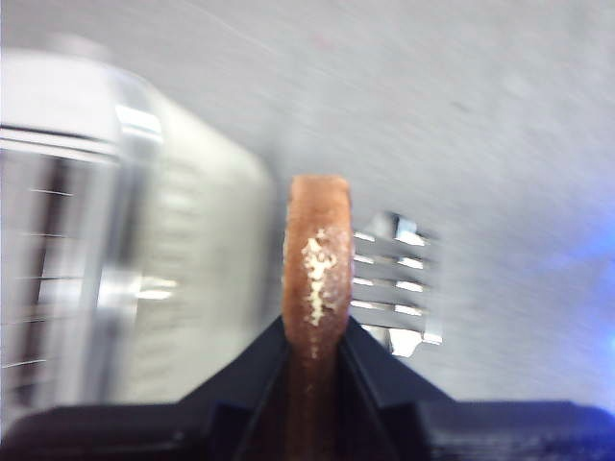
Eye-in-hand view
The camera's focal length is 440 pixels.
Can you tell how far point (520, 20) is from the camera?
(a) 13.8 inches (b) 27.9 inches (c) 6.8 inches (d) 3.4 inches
(a)
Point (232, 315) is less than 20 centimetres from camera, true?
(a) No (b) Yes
(a)
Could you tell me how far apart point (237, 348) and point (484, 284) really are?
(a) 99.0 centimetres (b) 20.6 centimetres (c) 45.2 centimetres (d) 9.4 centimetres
(b)
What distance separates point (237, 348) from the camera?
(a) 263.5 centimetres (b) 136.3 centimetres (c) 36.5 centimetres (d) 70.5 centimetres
(c)
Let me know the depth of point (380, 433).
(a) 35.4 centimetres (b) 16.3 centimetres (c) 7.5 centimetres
(c)
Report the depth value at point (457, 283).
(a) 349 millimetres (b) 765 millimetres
(a)
